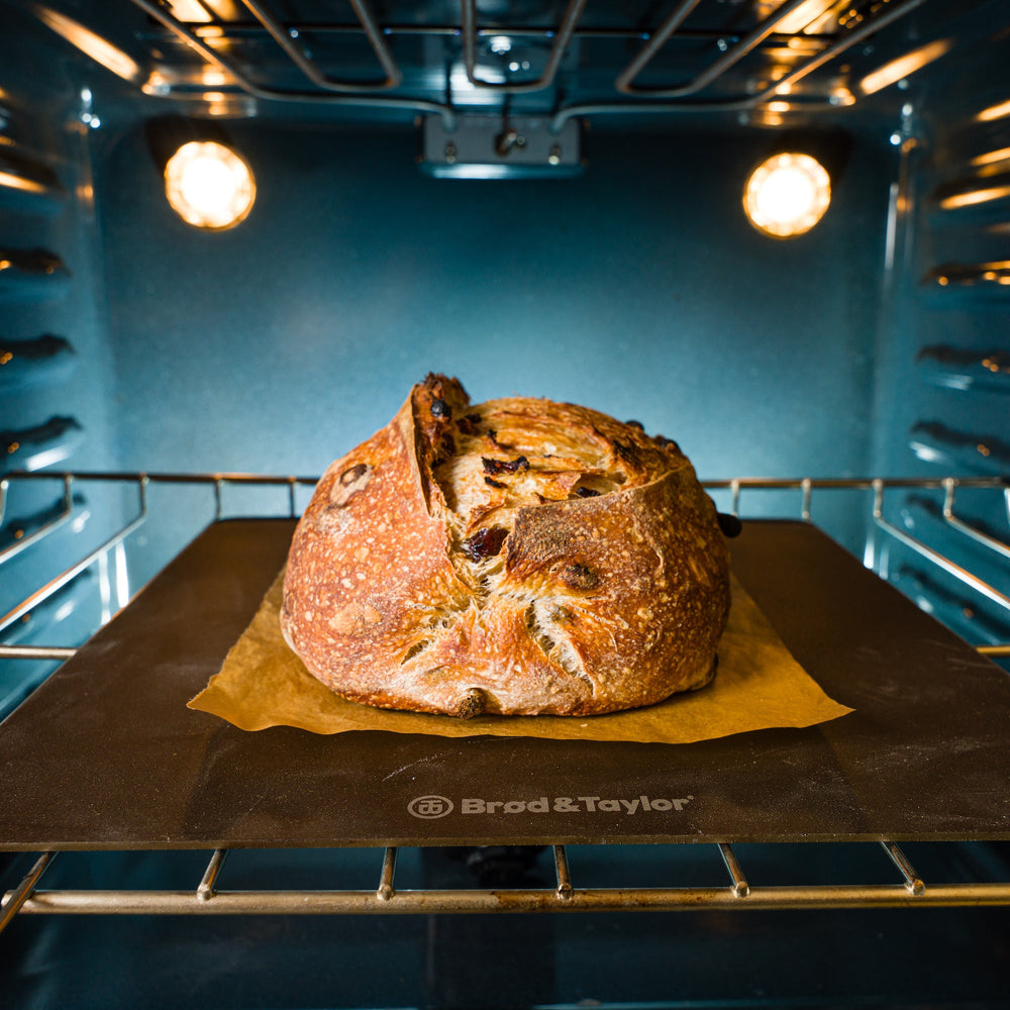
<question>please estimate depth for the metal bracket on oven ceiling at <500, 147>
Answer in meters. Digits only.</question>
<answer>0.762</answer>
<question>From this vantage point, how far off is the light bulb cover at <209, 185> in meters? Digits only.</question>
<answer>0.779</answer>
<question>Length of the metal bracket on oven ceiling at <500, 147> in meters? Digits only.</question>
<answer>0.103</answer>
<question>What's the 3D distance the metal bracket on oven ceiling at <500, 147> to the light bulb cover at <209, 185> in meters? Digits only.</question>
<answer>0.193</answer>
<question>Tell me the width of the light bulb cover at <209, 185> in the real world. Answer in meters. Digits only.</question>
<answer>0.063</answer>
